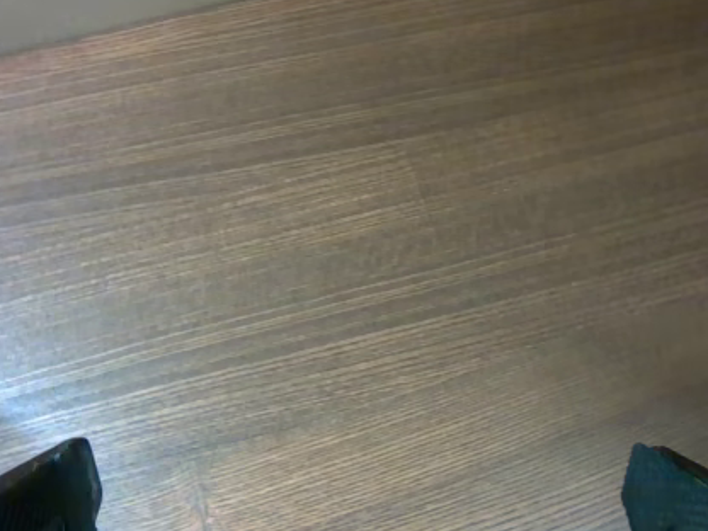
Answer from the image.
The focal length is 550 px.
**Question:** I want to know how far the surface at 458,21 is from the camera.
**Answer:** roughly 39.7 cm

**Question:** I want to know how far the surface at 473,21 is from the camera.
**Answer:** roughly 39.8 cm

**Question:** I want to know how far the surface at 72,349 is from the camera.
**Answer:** roughly 31.7 cm

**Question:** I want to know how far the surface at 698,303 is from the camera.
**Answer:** roughly 33.6 cm

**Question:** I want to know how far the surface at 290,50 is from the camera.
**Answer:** roughly 38.5 cm

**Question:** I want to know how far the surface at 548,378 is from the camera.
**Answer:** roughly 31.8 cm

